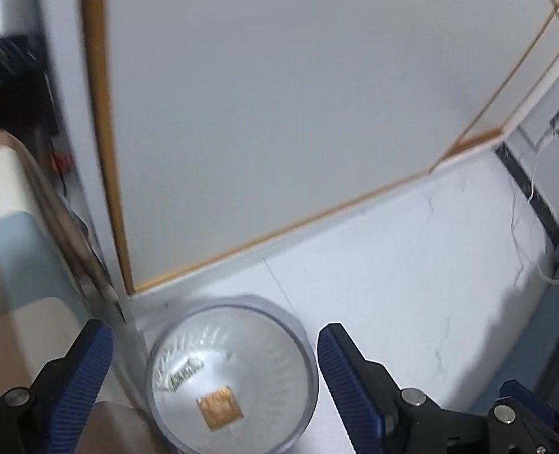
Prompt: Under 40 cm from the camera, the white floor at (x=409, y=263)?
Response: Nope.

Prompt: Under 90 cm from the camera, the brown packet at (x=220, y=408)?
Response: Yep.

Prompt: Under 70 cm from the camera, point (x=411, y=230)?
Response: Nope.

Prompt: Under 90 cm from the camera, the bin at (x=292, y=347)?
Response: Yep.

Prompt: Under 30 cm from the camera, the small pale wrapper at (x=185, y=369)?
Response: Nope.

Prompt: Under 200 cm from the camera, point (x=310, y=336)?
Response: Yep.

